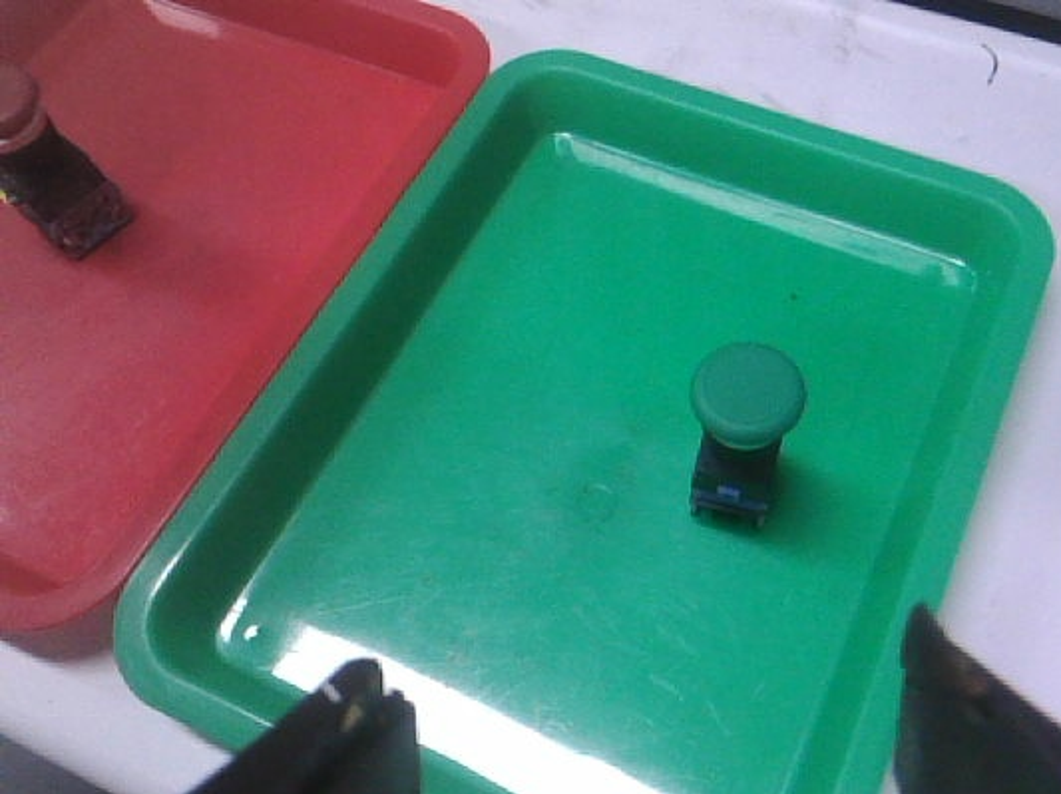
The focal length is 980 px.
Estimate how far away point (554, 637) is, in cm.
36.1
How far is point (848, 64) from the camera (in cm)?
49.5
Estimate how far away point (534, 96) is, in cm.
46.0
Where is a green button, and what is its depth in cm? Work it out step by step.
Position in the image: (749, 389)
Opposite edges: (709, 355), (785, 431)
Size in the image = sqrt((785 - 709)^2 + (431 - 355)^2) = 107 px
Physical size: about 3.6 cm
Distance from the camera = focal length * physical size / size in the image = 980 * 3.6 / 107 = 33.0 cm
